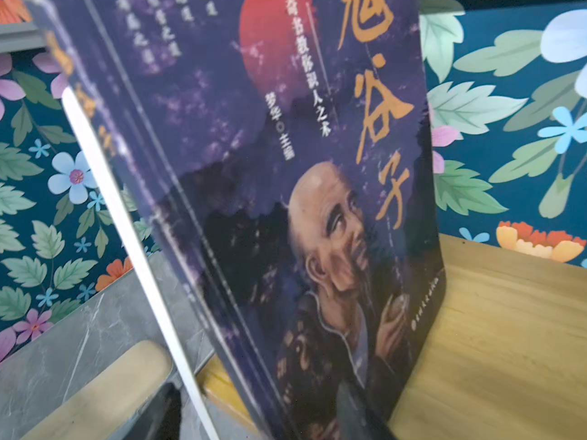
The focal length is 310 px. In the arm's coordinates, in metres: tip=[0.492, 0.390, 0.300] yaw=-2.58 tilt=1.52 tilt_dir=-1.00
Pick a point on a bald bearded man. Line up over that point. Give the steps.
Bald bearded man: at (342, 331)
Going straight down, the gripper lands at: (252, 400)
Error right in the image ≈ 0.037 m
Error up in the image ≈ 0.037 m
Image right, in the arm's axes = (cos(yaw), sin(yaw)) = (cos(-2.58), sin(-2.58)) = (-0.846, -0.533)
Image up, in the arm's axes = (-sin(yaw), cos(yaw)) = (0.533, -0.846)
Move = error right × image right + error up × image up = 0.037 × (-0.846, -0.533) + 0.037 × (0.533, -0.846) = (-0.012, -0.051) m
Target = tip + move = (0.492, 0.390) + (-0.012, -0.051) = (0.480, 0.339) m
Distance to move = √((-0.012)² + (-0.051)²) = 0.052 m
Lined up already (within 0.02 m)? 0.052 ≥ 0.02, so no
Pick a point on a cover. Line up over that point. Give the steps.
Cover: at (243, 68)
Going straight down, the gripper lands at: (252, 400)
Error right in the image ≈ 0.005 m, after correcting for the viewing angle (in raw pixels, the point is left of the landing spot)
Error up in the image ≈ 0.053 m
Image right, in the arm's axes = (cos(yaw), sin(yaw)) = (cos(-2.58), sin(-2.58)) = (-0.846, -0.533)
Image up, in the arm's axes = (-sin(yaw), cos(yaw)) = (0.533, -0.846)
Move = error right × image right + error up × image up = 0.005 × (-0.846, -0.533) + 0.053 × (0.533, -0.846) = (0.024, -0.048) m
Target = tip + move = (0.492, 0.390) + (0.024, -0.048) = (0.516, 0.342) m
Distance to move = √(0.024² + (-0.048)²) = 0.054 m
Lined up already (within 0.02 m)? 0.054 ≥ 0.02, so no
